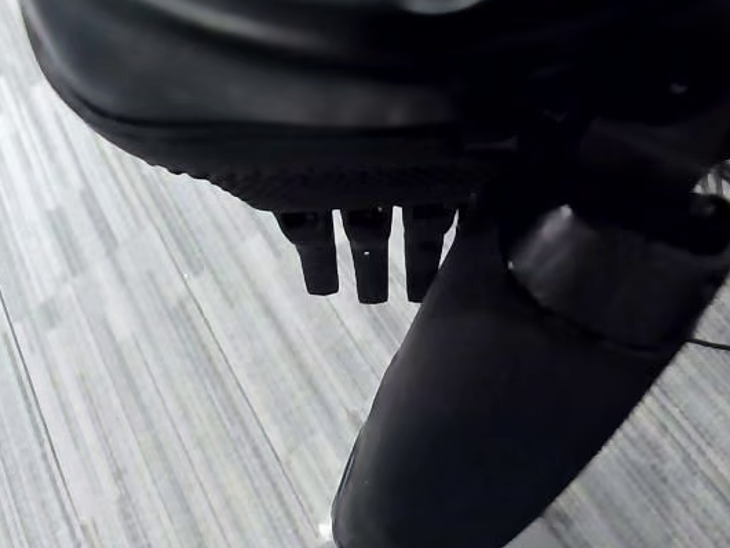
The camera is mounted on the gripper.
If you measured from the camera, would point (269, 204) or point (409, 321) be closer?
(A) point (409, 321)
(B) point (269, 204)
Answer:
B
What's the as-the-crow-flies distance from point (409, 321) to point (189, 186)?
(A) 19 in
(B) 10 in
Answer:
A
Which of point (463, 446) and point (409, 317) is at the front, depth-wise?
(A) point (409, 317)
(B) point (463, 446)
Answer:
B
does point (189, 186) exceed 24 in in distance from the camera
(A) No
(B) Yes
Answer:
B
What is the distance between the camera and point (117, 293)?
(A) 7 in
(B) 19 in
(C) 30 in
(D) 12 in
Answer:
C
